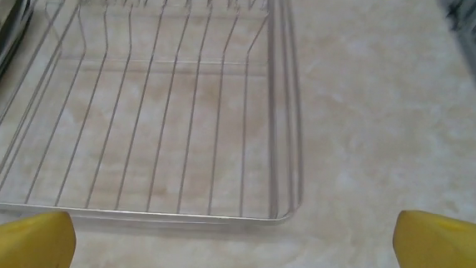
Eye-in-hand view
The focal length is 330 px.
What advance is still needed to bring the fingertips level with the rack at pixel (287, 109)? 0.290 m.
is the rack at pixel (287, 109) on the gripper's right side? Yes.
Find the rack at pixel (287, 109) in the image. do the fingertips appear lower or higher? Lower.
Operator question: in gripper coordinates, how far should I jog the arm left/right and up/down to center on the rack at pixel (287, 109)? 0.067 m to the right, 0.108 m down.
